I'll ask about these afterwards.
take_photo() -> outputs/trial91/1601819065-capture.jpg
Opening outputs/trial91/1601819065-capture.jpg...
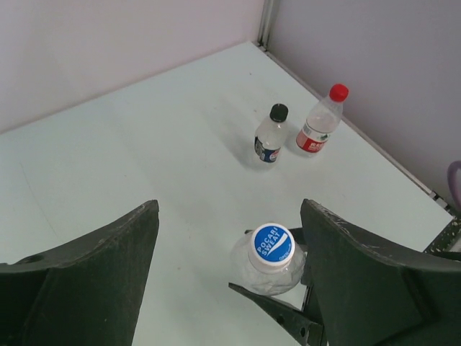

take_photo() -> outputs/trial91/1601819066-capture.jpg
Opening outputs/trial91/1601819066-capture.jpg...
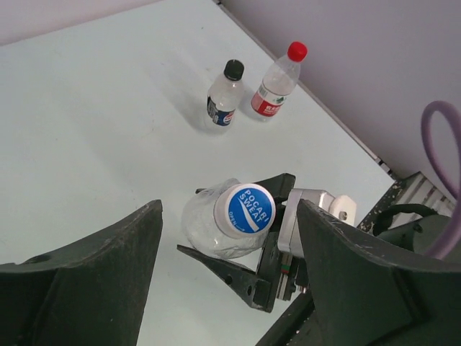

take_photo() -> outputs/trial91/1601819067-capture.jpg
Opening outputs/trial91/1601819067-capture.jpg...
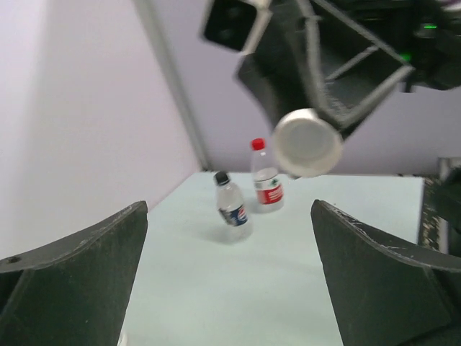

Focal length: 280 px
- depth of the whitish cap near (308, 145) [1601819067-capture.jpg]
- 13.2 centimetres
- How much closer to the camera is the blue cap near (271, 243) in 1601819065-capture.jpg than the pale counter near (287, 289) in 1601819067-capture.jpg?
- 29.9 centimetres
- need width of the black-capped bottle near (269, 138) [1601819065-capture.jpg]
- 5.4 centimetres
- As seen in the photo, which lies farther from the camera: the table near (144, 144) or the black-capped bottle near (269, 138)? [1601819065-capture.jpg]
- The table
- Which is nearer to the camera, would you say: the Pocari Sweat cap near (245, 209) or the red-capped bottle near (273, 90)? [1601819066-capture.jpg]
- The Pocari Sweat cap
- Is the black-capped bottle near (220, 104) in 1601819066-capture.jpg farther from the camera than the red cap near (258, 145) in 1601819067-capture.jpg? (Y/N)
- N
